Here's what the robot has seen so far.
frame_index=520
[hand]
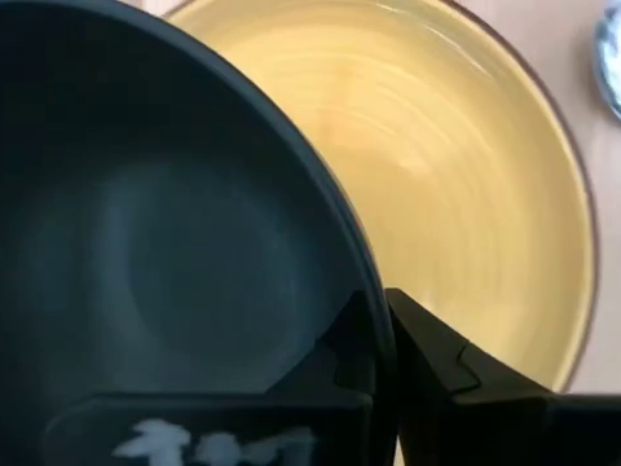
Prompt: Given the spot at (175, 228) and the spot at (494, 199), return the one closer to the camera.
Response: The spot at (175, 228) is in front.

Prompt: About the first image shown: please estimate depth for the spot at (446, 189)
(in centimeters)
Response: Around 19.4 cm.

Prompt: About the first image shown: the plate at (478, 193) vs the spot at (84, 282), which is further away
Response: Farther: the plate at (478, 193)

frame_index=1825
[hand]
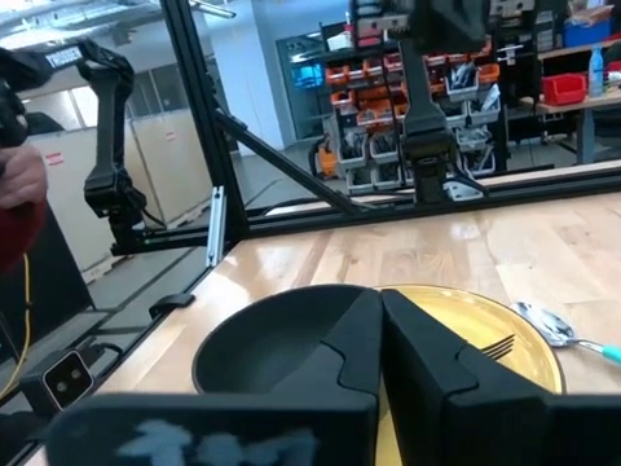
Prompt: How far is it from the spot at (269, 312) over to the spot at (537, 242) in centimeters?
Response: Roughly 38.3 cm.

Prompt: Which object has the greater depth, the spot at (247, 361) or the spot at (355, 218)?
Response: The more distant is the spot at (355, 218).

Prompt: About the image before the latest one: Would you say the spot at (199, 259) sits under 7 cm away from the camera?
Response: No

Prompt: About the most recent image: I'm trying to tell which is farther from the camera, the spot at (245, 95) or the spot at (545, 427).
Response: The spot at (245, 95).

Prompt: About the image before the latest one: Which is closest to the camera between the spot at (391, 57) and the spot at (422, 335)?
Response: Pretty sure it's the spot at (422, 335).

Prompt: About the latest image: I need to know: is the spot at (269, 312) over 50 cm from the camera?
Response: No

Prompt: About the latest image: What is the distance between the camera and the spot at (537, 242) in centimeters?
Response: Maybe 52.9 cm.

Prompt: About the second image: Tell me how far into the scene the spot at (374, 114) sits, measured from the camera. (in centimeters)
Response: It's about 226.0 cm away.

